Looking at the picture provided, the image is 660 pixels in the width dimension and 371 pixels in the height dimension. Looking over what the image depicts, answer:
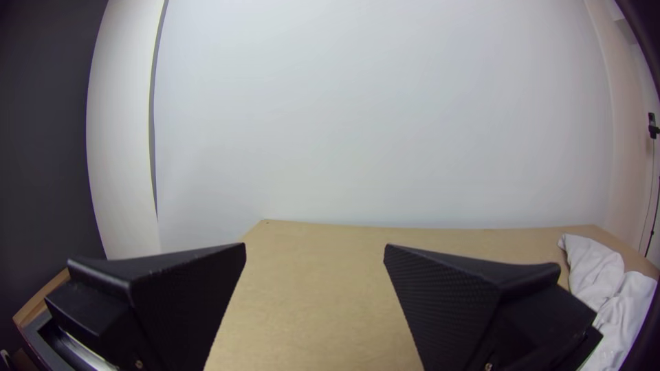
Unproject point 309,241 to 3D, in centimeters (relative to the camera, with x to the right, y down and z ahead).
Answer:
(-1.2, 11.0, 47.8)

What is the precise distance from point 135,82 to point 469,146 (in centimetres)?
104.0

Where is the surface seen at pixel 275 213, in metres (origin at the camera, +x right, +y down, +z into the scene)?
(-0.100, 0.065, 0.596)

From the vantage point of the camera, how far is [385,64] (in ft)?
1.606

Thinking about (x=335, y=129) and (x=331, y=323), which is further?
(x=335, y=129)

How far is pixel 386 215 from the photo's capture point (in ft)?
1.842

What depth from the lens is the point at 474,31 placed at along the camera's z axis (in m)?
0.428

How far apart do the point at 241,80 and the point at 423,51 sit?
46.0cm

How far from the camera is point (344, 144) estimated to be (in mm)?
542

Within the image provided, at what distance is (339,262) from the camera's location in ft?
1.276

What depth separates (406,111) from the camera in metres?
0.507

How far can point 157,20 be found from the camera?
0.523 metres

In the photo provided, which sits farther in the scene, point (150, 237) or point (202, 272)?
point (150, 237)

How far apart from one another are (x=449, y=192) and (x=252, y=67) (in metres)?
0.584

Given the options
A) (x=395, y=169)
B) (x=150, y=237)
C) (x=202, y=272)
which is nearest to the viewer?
(x=202, y=272)

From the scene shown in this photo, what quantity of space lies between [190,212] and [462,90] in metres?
0.816

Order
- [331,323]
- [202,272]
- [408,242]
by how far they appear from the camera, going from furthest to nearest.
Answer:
1. [408,242]
2. [331,323]
3. [202,272]

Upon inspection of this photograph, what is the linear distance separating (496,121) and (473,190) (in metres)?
0.199

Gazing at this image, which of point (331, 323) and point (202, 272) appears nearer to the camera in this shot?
point (202, 272)

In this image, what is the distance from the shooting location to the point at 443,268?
6.2 centimetres

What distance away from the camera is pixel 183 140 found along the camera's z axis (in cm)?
59.3

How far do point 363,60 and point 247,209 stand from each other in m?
0.473

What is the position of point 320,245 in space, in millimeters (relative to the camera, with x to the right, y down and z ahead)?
(10, 113, 456)
